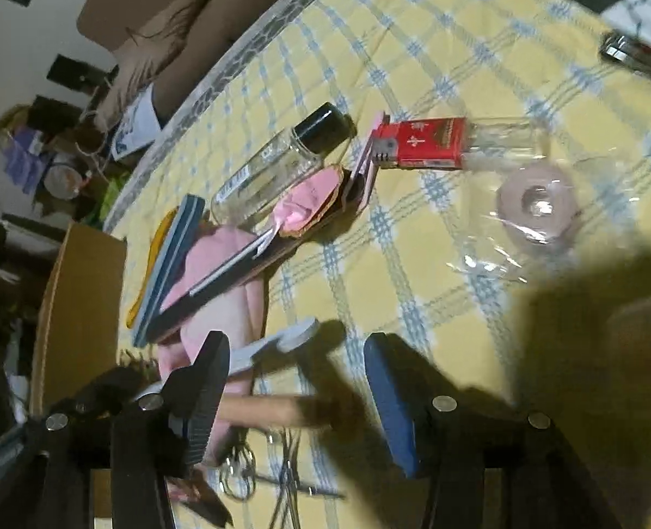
[INFO] sensor-to-nail file at (287,340) distance (centimetres): 13.8
[INFO] dist pixel (110,124) to pixel (220,426) (centimetres): 121.1
[INFO] range the wooden stick at (276,411) to the nail file at (287,340) (centimetres): 3.2
[INFO] pixel (413,245) z distance from camera (centimetres): 13.2
[INFO] greater camera distance (the wooden stick at (276,411), pixel (110,124)): pixel (110,124)
[INFO] camera proximity pixel (413,325) vs pixel (220,426): pixel (413,325)
[INFO] range to pixel (209,372) (centimetres): 8.9
[INFO] pixel (126,145) distance from lens (centimetres): 94.6
